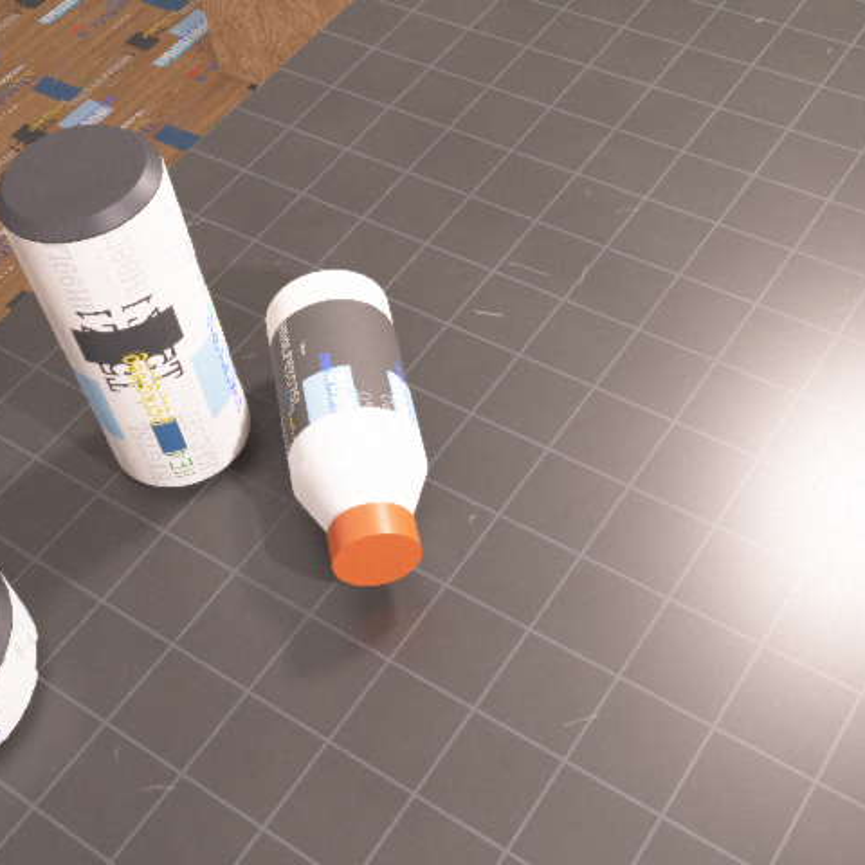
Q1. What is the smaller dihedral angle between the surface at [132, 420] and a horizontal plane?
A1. 90 degrees

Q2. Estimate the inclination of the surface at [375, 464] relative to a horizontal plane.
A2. 32 degrees

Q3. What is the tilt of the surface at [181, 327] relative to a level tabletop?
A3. 90 degrees

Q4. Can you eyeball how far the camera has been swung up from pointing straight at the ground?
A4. 39 degrees

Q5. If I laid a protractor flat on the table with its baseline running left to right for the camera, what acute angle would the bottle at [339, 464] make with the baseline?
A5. 79 degrees

